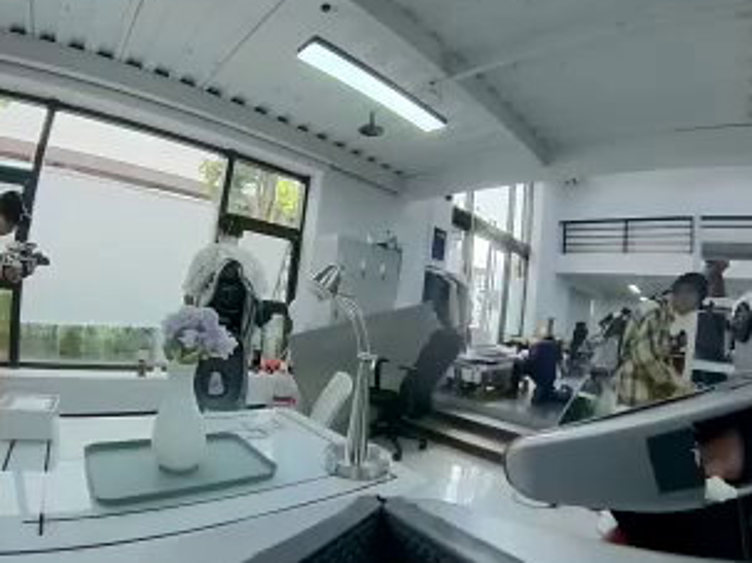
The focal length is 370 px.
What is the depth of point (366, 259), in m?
3.784
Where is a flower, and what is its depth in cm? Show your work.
Location: (192, 336)
Endpoints: (164, 340), (225, 327)
Apparent size = sqrt((225 - 164)**2 + (340 - 327)**2) = 62 px
Physical size ~ 11.0 cm
Depth = focal length * physical size / apparent size = 370 * 11.0 / 62 = 65.6 cm
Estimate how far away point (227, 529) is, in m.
0.482
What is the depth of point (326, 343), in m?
3.372
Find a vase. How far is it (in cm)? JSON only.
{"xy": [182, 432], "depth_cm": 63.0}
